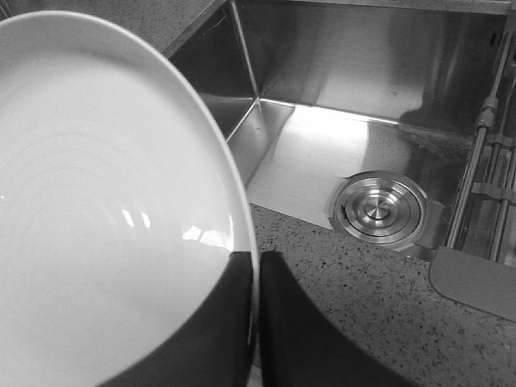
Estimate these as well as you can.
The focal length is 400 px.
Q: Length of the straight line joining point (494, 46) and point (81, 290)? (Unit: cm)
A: ~54.4 cm
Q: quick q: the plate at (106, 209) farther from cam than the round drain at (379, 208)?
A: no
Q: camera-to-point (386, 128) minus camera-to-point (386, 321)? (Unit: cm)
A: ~41.8 cm
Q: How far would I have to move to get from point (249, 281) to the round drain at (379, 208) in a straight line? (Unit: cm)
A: ~51.5 cm
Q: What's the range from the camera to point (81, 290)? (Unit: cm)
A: ~15.3 cm
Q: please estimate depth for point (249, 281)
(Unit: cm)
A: ~9.7 cm
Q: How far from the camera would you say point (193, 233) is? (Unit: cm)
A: ~15.1 cm
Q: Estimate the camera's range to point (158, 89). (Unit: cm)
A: ~16.4 cm
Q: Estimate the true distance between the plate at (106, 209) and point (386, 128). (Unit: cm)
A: ~58.3 cm
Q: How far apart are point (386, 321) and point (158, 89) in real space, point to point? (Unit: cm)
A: ~19.2 cm
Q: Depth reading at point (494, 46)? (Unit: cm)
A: ~50.3 cm
